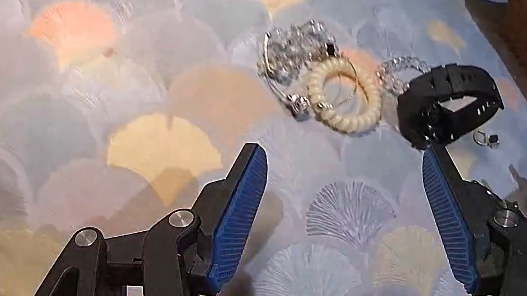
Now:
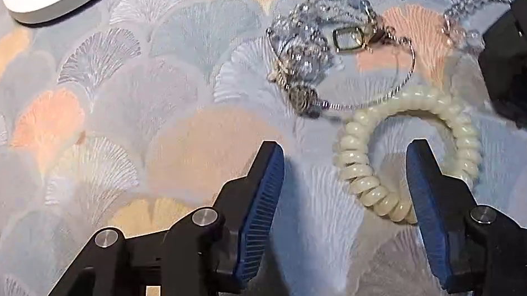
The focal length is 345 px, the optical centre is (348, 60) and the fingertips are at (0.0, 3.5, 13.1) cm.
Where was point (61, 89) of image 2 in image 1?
[93, 5]
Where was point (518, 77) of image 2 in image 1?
[420, 116]
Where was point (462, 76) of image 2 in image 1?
[385, 105]
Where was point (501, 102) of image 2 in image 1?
[406, 127]
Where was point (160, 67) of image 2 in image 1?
[189, 25]
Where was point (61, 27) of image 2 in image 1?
out of view
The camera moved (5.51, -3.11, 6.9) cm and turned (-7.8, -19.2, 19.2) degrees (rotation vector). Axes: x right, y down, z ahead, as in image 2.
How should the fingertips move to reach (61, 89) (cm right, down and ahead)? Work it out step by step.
Same point in image 1: (93, 5)
Lens distortion: too large to triangulate
Depth: about 13.8 cm
Right of the camera: about -15.5 cm
Down from the camera: about 1.6 cm
From the fingertips = (right, down, depth) - fingertips = (-15.5, 1.6, 13.8) - (0.0, 3.5, 13.1) = (-15.5, -1.9, 0.7) cm
If I closed now, would that point be between the fingertips? no
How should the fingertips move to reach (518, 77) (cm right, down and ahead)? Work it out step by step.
Same point in image 1: (420, 116)
Lens distortion: large, but it has little effect on this depth
Without the rotation = (420, 116) rotated by (7.8, 19.2, -19.2) degrees = (561, 22)
Disparity in y = 22 - 77 = -55 px
Pixels from centre = 22 - 60 = -38 px
Depth = (focal length * move down - pixels from centre * move ahead) / disparity = (345 * (-3.11) - (-38) * 6.9) / (-55) = (-1072.95 - (-262.2)) / (-55) = -810.75 / (-55) = 14.7 cm
Right of the camera: about 8.0 cm
Down from the camera: about 0.8 cm
From the fingertips = (right, down, depth) - fingertips = (8.0, 0.8, 14.7) - (0.0, 3.5, 13.1) = (8.0, -2.7, 1.6) cm
If I closed now, would that point be between the fingertips? no
